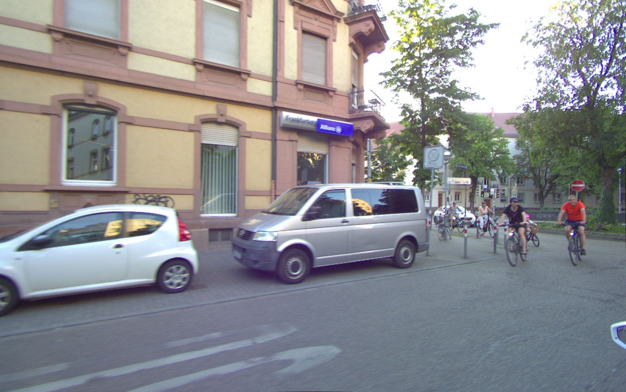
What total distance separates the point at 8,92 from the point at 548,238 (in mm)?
18655

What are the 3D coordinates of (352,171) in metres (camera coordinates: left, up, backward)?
(-1.59, 1.11, -13.89)

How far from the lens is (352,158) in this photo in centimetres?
1382

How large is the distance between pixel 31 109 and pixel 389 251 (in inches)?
360

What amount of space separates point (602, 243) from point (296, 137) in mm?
12071

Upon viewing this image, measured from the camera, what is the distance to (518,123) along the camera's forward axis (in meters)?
19.5

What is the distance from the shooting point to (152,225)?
215 inches

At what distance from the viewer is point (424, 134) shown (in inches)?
663

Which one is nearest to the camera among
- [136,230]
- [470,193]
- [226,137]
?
[136,230]

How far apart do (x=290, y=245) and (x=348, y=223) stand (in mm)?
1407

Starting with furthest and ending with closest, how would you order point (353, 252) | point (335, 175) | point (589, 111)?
1. point (589, 111)
2. point (335, 175)
3. point (353, 252)

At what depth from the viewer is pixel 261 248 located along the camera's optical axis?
595 centimetres

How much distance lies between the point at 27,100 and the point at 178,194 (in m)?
4.00

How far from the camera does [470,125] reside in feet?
43.4

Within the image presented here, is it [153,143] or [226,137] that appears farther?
[226,137]

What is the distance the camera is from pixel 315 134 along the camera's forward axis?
12.0 meters

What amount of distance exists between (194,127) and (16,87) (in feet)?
13.3

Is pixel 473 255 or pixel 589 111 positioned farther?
pixel 589 111

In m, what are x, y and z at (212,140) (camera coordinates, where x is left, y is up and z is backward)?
(3.24, 1.76, -10.15)

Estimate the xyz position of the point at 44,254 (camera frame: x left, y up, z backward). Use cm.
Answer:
(386, -76, -457)

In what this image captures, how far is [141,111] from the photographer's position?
8.96 metres

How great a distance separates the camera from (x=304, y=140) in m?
11.8
